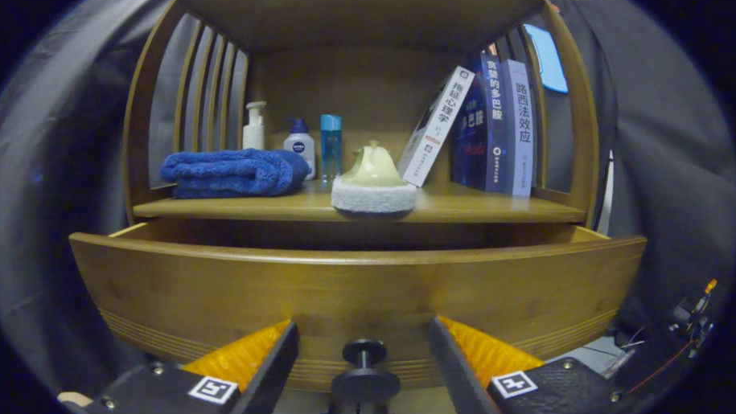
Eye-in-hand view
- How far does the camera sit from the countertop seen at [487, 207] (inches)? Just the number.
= 10
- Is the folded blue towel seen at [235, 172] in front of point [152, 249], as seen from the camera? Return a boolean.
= False
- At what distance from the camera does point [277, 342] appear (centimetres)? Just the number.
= 10
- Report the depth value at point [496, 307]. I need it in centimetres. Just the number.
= 14
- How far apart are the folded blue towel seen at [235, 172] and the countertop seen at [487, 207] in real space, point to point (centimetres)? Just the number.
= 27
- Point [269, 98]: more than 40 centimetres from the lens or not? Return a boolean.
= True
